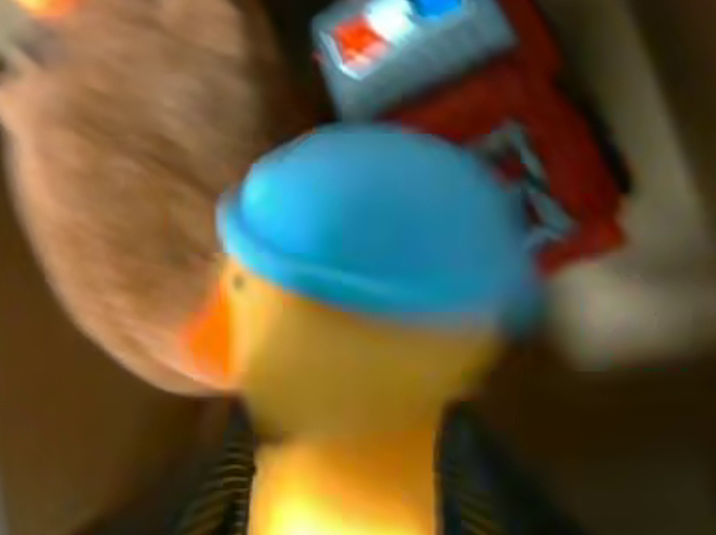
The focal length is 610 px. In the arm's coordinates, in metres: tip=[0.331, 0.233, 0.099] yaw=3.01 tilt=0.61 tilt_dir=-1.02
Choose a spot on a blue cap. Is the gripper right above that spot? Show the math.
Blue cap: pixel (371, 298)
Where the gripper would land: (335, 449)
Offset right in the picture ≈ 0.007 m
Offset up in the picture ≈ 0.024 m
Picture right, in the arm's axes = (cos(yaw), sin(yaw)) = (cos(3.01), sin(3.01)) = (-0.991, 0.131)
Picture up, in the arm's axes = (-sin(yaw), cos(yaw)) = (-0.131, -0.991)
Move = offset right · picture right + offset up · picture up = 0.007 · (-0.991, 0.131) + 0.024 · (-0.131, -0.991) = (-0.010, -0.023) m
Target = tip + move = (0.331, 0.233) + (-0.010, -0.023) = (0.321, 0.210) m
Length of the move = √((-0.010)² + (-0.023)²) = 0.025 m
Lined up (within 0.02 m)? 0.025 ≥ 0.02, so no
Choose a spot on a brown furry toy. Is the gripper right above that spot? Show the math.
Brown furry toy: pixel (112, 195)
Where the gripper would land: (335, 449)
Offset right in the picture ≈ -0.053 m
Offset up in the picture ≈ 0.042 m
Picture right, in the arm's axes = (cos(yaw), sin(yaw)) = (cos(3.01), sin(3.01)) = (-0.991, 0.131)
Picture up, in the arm's axes = (-sin(yaw), cos(yaw)) = (-0.131, -0.991)
Move = offset right · picture right + offset up · picture up = -0.053 · (-0.991, 0.131) + 0.042 · (-0.131, -0.991) = (0.047, -0.049) m
Target = tip + move = (0.331, 0.233) + (0.047, -0.049) = (0.378, 0.184) m
Length of the move = √(0.047² + (-0.049)²) = 0.068 m
Lined up (within 0.02 m)? 0.068 ≥ 0.02, so no
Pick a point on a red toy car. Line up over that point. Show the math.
Red toy car: pixel (503, 101)
Where the gripper would land: (335, 449)
Offset right in the picture ≈ 0.020 m
Offset up in the picture ≈ 0.062 m
Picture right, in the arm's axes = (cos(yaw), sin(yaw)) = (cos(3.01), sin(3.01)) = (-0.991, 0.131)
Picture up, in the arm's axes = (-sin(yaw), cos(yaw)) = (-0.131, -0.991)
Move = offset right · picture right + offset up · picture up = 0.020 · (-0.991, 0.131) + 0.062 · (-0.131, -0.991) = (-0.028, -0.059) m
Target = tip + move = (0.331, 0.233) + (-0.028, -0.059) = (0.303, 0.174) m
Length of the move = √((-0.028)² + (-0.059)²) = 0.065 m
Lined up to begin with (within 0.02 m)? 0.065 ≥ 0.02, so no
